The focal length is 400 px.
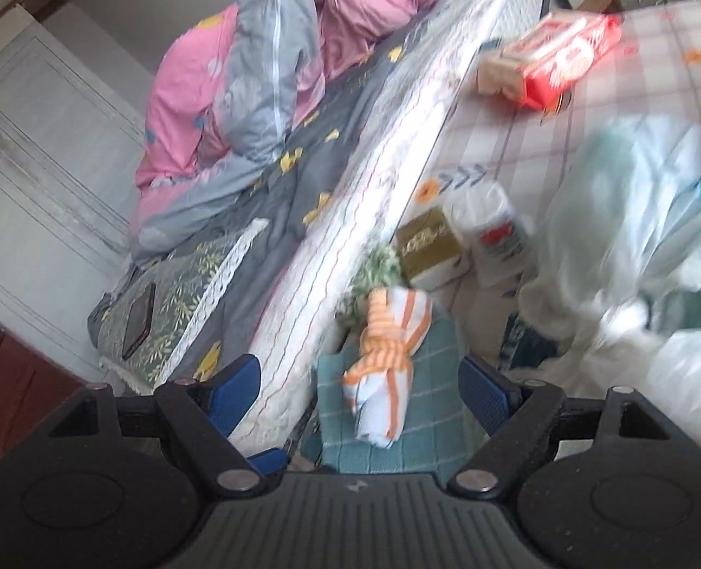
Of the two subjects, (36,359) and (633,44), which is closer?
(633,44)

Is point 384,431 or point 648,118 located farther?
point 384,431

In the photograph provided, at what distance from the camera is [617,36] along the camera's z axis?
374 mm

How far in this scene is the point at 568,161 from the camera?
34.5cm

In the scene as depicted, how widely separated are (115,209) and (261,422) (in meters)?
2.599

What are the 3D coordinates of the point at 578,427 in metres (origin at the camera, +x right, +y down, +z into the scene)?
(0.052, 0.034, 0.079)

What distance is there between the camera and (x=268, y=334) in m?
0.392

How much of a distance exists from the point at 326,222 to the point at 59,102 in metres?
2.767

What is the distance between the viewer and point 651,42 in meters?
0.335

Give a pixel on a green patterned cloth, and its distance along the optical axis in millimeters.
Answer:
(379,273), 381 millimeters

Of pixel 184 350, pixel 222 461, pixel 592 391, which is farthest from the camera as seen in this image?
pixel 184 350

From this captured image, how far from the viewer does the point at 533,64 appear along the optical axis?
38.7 centimetres

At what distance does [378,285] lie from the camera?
0.372 metres

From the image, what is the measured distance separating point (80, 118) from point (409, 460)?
293.3cm

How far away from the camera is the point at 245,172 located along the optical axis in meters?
0.946

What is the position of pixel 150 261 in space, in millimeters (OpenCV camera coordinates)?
(-634, -70, 1179)

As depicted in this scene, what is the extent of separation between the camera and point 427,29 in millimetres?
763

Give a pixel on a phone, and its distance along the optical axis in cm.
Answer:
[138, 324], 64.5 cm

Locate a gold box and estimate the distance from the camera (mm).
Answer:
[430,248], 367 mm

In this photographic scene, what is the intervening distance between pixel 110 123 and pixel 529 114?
2821 mm
